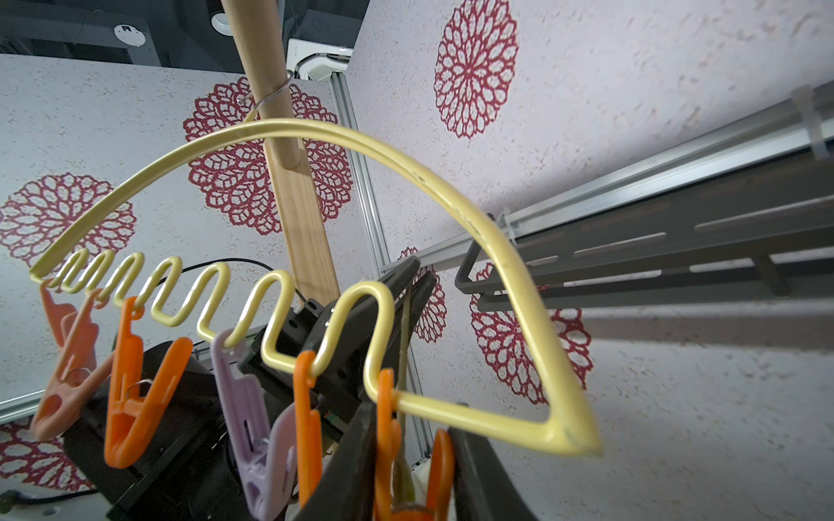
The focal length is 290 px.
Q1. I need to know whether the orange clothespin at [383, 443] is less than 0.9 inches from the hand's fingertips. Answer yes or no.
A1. yes

